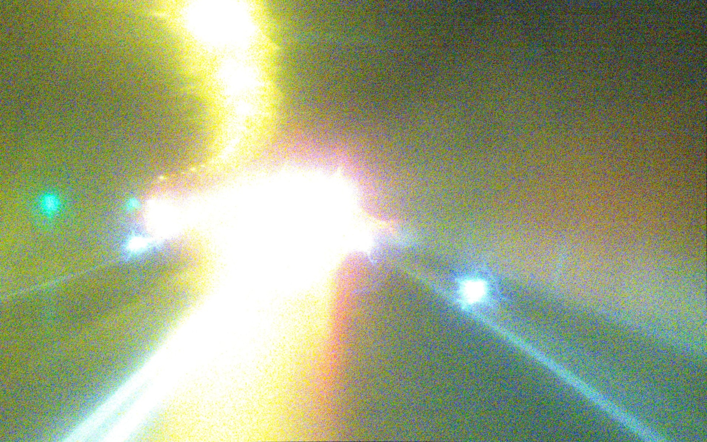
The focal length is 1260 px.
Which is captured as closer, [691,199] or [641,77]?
[691,199]

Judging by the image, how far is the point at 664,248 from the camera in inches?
548

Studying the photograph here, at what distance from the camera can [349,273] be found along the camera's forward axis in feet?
99.9

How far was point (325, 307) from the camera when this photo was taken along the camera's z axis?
3025cm

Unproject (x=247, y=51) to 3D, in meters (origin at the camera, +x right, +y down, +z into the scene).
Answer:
(-2.46, -3.87, 29.83)

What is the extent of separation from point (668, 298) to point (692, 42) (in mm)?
2676

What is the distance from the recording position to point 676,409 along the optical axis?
8.20 meters

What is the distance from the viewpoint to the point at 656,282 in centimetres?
1439

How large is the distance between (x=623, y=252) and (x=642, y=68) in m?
2.29

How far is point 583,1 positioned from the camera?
16796 millimetres

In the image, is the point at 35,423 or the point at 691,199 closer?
the point at 35,423

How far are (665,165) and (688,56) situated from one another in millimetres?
1378

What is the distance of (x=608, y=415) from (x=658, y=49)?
19.7 feet

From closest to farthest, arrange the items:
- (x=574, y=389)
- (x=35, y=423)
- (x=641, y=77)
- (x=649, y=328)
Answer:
(x=35, y=423) → (x=574, y=389) → (x=649, y=328) → (x=641, y=77)

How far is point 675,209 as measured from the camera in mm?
13743

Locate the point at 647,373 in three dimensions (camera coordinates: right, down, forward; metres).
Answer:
(2.32, 1.22, 9.87)

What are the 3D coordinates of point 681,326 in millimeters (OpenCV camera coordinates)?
(3331, 1096, 12722)

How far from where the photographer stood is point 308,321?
3028 cm

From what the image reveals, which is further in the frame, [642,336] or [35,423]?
[642,336]

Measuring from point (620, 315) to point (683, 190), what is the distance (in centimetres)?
266

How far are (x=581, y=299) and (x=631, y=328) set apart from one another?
3.13 metres

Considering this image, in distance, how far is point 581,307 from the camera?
16.6 metres

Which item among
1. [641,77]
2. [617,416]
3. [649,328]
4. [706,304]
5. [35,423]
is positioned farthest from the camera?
[641,77]
